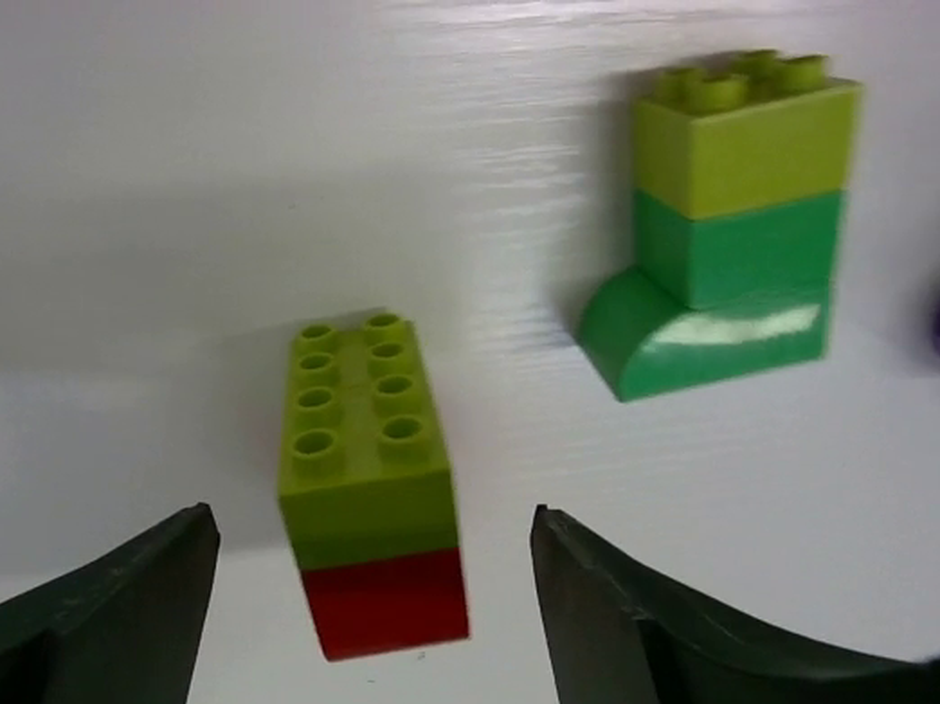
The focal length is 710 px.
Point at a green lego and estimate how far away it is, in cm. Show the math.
Position in the image: (366, 476)
Edges: (282, 452), (440, 427)
Apparent size = √((440 - 282)² + (452 - 427)²) = 160 px
Physical size ≈ 2.9 cm
Depth = focal length × physical size / apparent size = 710 × 2.9 / 160 = 12.9 cm
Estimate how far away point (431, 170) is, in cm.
15.7
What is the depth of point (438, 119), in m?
0.152
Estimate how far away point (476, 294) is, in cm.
17.4
